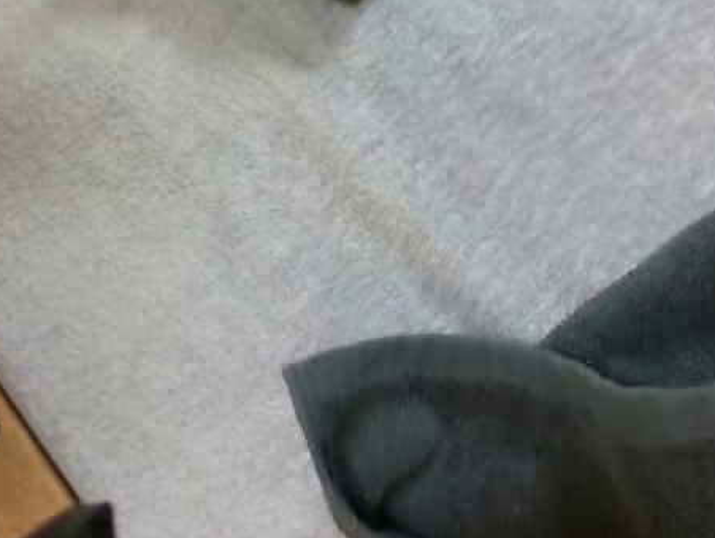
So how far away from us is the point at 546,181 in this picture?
313 mm.

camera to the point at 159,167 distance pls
375 mm.

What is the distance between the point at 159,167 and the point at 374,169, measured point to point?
90 mm.

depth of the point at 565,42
320 mm.

